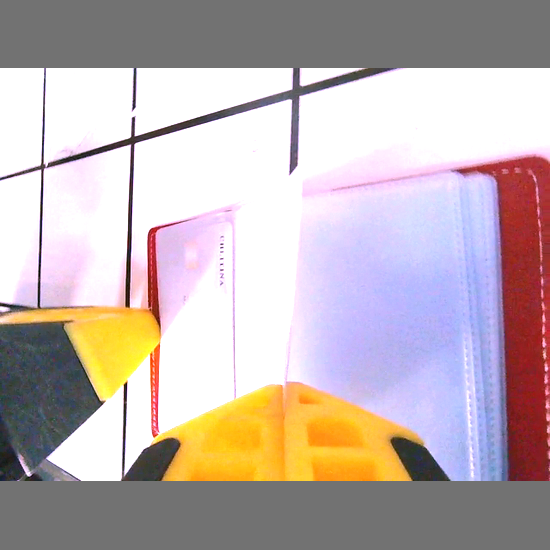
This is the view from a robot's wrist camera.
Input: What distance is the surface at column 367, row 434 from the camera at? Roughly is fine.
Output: ~0.06 m
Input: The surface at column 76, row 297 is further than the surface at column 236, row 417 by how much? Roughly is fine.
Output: ~0.14 m
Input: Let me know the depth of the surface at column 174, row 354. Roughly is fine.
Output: ~0.16 m
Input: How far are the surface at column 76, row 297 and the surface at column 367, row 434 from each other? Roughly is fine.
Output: ~0.20 m
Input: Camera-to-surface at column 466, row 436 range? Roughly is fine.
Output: ~0.09 m
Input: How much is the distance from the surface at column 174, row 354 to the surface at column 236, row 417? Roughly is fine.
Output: ~0.09 m
